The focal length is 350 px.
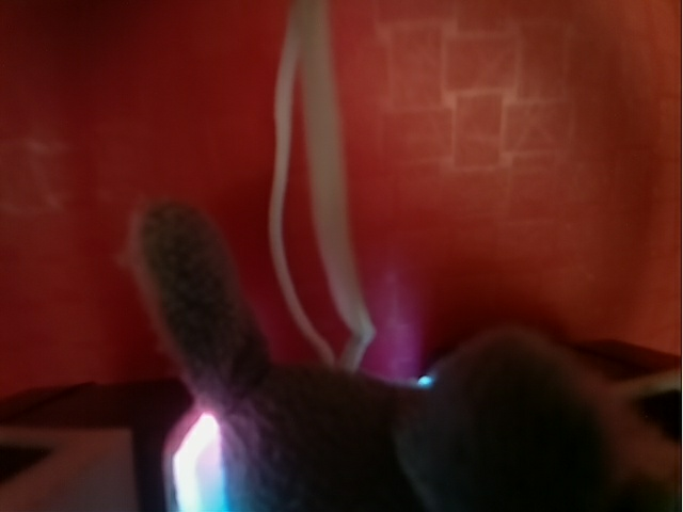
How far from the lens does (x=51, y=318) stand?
6.1 cm
